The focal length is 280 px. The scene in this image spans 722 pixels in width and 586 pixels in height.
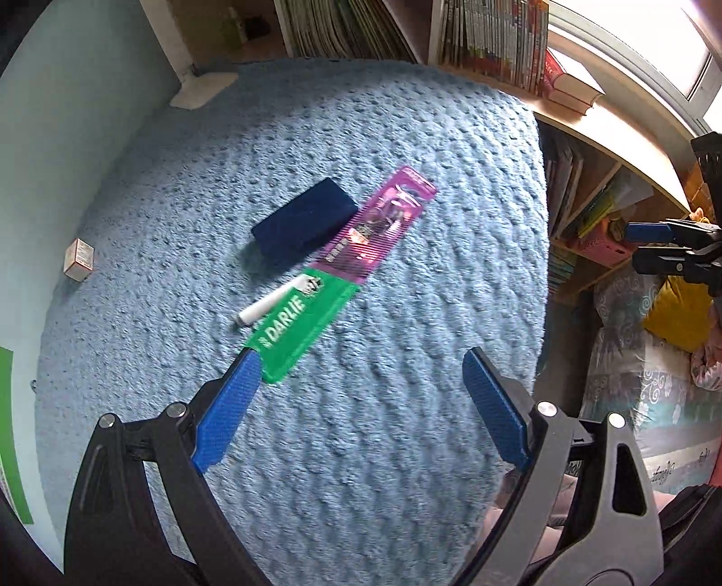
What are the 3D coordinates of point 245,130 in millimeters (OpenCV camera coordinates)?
(-162, -216, 320)

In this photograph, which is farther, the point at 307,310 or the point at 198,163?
the point at 198,163

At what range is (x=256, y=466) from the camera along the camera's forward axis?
0.616 ft

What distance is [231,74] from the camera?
39.4cm

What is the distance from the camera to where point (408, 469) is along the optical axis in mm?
185

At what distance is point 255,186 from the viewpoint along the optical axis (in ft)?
0.923

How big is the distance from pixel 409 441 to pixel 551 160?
0.609m

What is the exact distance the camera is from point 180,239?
0.267m

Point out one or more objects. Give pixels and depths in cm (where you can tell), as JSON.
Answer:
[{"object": "white rolled wrapper", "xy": [275, 302], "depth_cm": 22.5}, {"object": "small beige box", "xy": [78, 266]}, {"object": "dark navy box", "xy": [302, 221], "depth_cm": 23.5}, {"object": "long pink-and-green toothbrush package", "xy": [342, 266], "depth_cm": 22.7}, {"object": "yellow cushion", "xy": [677, 310]}, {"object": "light blue knitted blanket", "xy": [384, 442], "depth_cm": 19.4}]

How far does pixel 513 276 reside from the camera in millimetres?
231

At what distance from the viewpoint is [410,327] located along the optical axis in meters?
0.223

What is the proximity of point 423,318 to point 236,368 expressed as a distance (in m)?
0.163

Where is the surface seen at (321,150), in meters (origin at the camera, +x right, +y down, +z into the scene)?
(-0.046, -0.154, 0.292)

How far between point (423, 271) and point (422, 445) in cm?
14.6

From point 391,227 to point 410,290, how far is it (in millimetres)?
56

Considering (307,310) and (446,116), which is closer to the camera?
(307,310)

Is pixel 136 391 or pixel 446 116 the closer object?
pixel 136 391

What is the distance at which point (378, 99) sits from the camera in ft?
1.044
